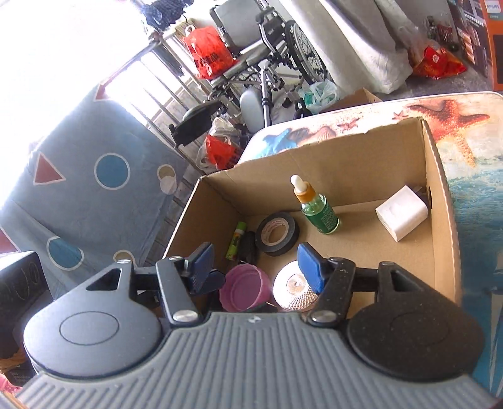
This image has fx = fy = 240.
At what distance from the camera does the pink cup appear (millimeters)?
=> 314mm
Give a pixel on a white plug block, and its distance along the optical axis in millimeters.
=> (401, 212), 223mm
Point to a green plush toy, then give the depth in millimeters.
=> Not in the image
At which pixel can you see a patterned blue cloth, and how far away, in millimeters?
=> (94, 176), 1076mm
